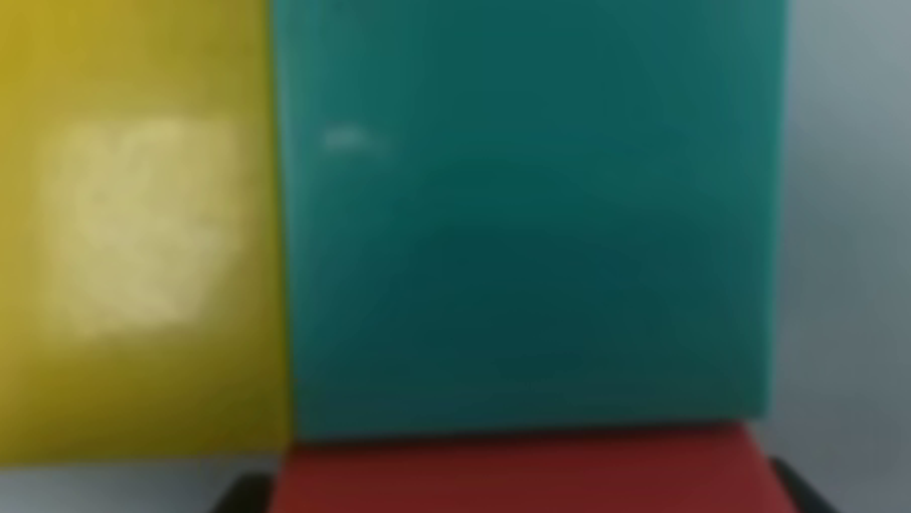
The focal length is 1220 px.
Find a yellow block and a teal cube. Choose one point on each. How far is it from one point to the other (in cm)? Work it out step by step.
Yellow block: pixel (45, 248), depth ~ 10.4 cm
Teal cube: pixel (531, 125), depth ~ 10.4 cm
Offset across the image ~ 4.2 cm
Depth offset = 10.4 - 10.4 = 0.0 cm
Distance = sqrt(offset across the image**2 + depth offset**2) = sqrt(4.2**2 + 0.0**2) = 4.2 cm
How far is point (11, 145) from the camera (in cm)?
10.2
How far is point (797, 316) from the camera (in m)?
0.14
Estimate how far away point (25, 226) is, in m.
0.10
